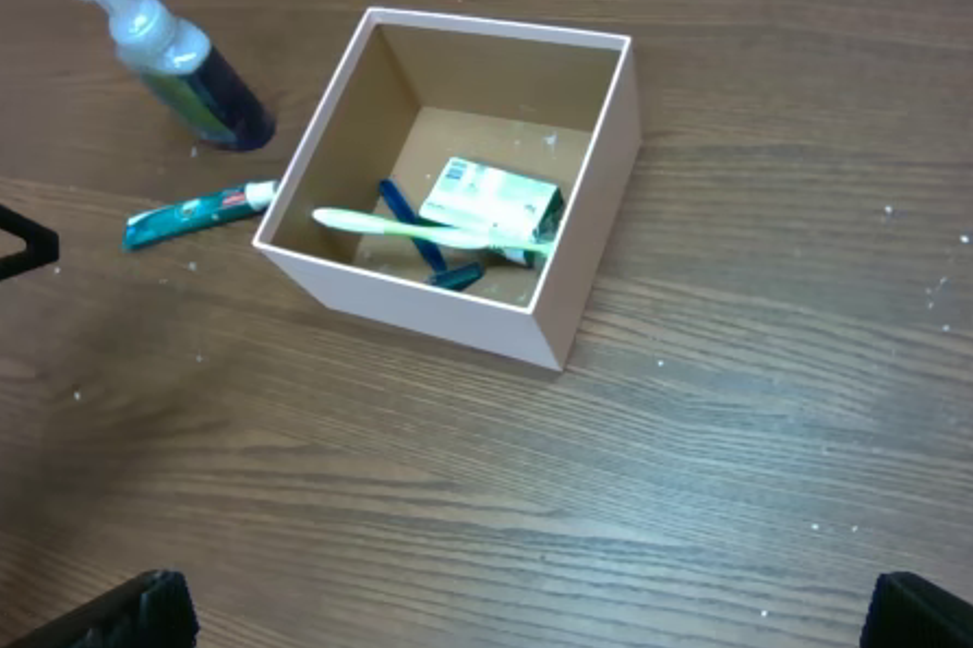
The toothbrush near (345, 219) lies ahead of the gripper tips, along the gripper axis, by 39.5 cm.
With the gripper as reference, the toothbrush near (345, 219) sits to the left.
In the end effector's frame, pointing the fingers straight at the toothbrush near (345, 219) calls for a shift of 11.8 cm left and 4.3 cm down.
